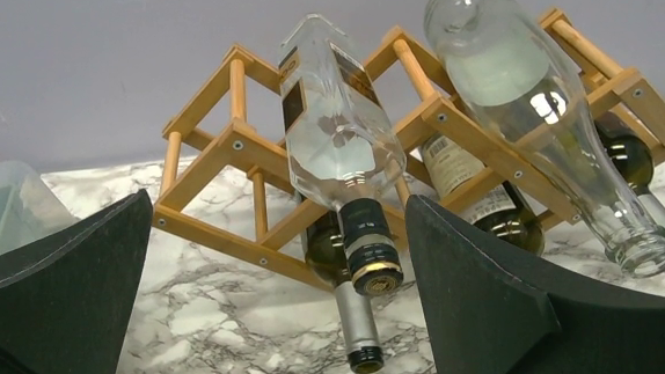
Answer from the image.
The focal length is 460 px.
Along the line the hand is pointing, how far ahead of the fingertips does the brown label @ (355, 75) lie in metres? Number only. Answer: 0.199
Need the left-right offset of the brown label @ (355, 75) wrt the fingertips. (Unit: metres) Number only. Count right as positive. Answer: +0.053
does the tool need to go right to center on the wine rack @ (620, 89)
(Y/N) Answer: Y
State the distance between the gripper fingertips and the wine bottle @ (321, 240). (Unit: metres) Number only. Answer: 0.276
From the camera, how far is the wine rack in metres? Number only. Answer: 0.339
